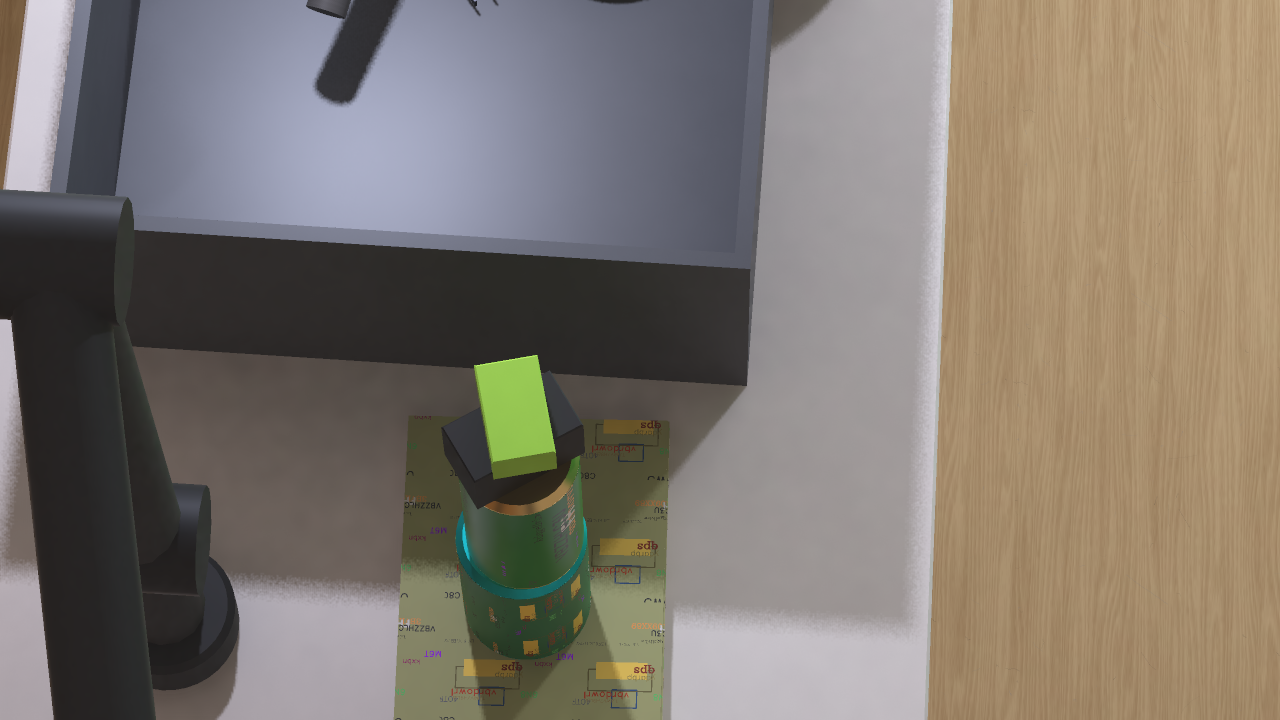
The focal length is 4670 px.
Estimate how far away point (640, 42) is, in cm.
287.4
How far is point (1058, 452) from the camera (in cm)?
363.5
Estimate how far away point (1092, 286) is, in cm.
369.1
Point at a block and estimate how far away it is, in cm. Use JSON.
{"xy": [515, 417], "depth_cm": 244.6}
